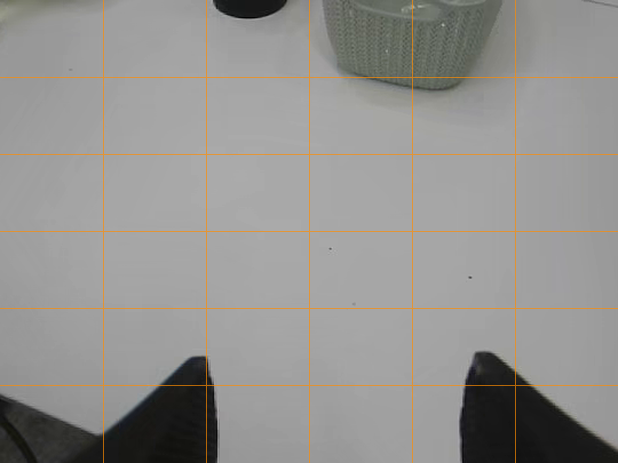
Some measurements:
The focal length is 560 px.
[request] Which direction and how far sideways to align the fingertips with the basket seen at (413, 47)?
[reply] 72 mm to the right
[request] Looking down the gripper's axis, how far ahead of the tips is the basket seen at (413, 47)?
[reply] 392 mm
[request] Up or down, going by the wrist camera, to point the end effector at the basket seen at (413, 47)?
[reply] Up
